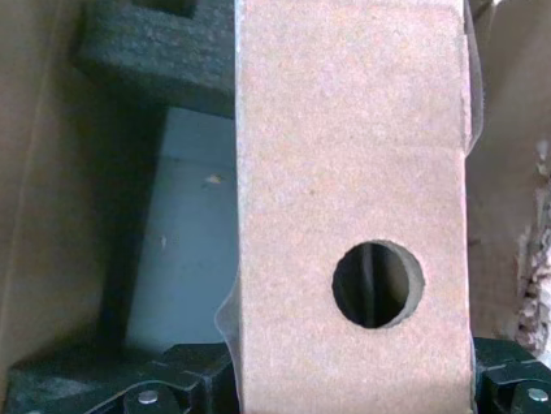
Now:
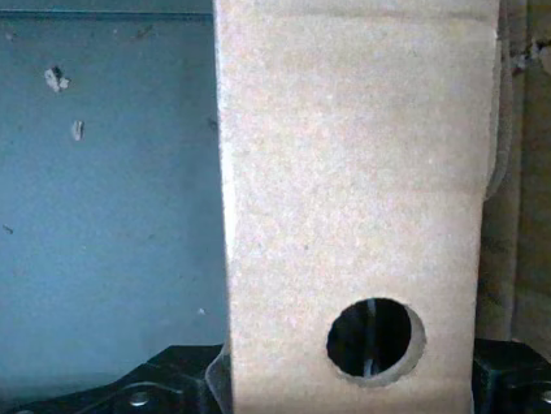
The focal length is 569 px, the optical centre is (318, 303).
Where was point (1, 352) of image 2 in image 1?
[176, 326]
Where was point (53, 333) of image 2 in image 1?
[205, 323]
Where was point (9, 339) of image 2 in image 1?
[182, 320]
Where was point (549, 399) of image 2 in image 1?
on the gripper
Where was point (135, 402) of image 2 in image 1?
on the gripper
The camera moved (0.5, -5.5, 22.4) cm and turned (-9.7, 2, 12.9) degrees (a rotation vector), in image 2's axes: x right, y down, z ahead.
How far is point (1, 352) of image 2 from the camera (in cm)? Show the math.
Same point in image 1: (176, 326)
Lens distortion: small
With the camera's turn undone = (176, 326) rotated by (9.7, -2, -12.9) degrees = (152, 264)
Parallax in x = 152 − 1 = 151 px
Pixels from centre = 152 − 318 = -166 px
Depth = (focal length × move right − pixels from centre × move ahead) / parallax = (569 × 0.5 − (-166) × 22.4) / 151 = (284.5 − (-3718.4)) / 151 = 4002.9 / 151 = 26.5 cm
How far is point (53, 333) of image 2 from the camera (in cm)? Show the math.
Same point in image 1: (205, 323)
Lens distortion: small
With the camera's turn undone = (205, 323) rotated by (9.7, -2, -12.9) degrees = (180, 254)
Parallax in x = 180 − 53 = 127 px
Pixels from centre = 180 − 318 = -138 px
Depth = (focal length × move right − pixels from centre × move ahead) / parallax = (569 × 0.5 − (-138) × 22.4) / 127 = (284.5 − (-3091.2)) / 127 = 3375.7 / 127 = 26.6 cm
